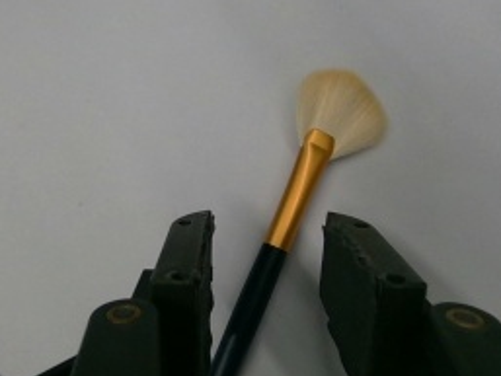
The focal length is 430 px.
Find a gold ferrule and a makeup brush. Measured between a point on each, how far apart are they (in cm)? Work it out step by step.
Gold ferrule: pixel (318, 143), depth ~ 11.8 cm
Makeup brush: pixel (342, 119), depth ~ 11.8 cm
Offset in the image plane ~ 0.9 cm
Depth offset = 11.8 - 11.8 = 0.0 cm
Distance = sqrt(offset in the image plane**2 + depth offset**2) = sqrt(0.9**2 + 0.0**2) = 0.9 cm
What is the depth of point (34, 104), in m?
0.14
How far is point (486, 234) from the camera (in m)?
0.11
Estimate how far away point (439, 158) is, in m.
0.12
